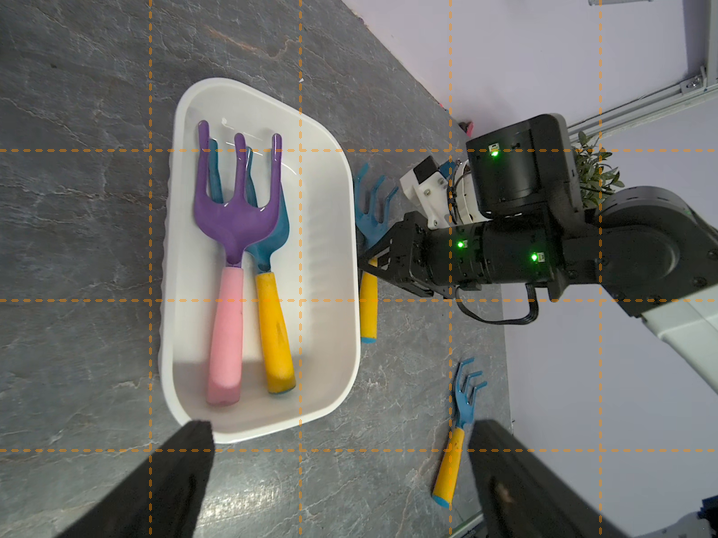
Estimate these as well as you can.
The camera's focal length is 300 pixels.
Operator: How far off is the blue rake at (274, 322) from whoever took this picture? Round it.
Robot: 27 centimeters
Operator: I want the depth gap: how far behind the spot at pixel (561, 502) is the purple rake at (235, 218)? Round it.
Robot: 18 centimeters
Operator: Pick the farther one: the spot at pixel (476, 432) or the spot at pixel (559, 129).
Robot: The spot at pixel (559, 129)
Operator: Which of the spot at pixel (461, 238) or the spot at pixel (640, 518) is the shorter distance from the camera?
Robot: The spot at pixel (461, 238)
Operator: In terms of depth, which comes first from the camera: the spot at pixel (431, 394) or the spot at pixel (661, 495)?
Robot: The spot at pixel (431, 394)
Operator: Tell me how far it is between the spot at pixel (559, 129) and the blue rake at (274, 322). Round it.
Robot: 25 centimeters
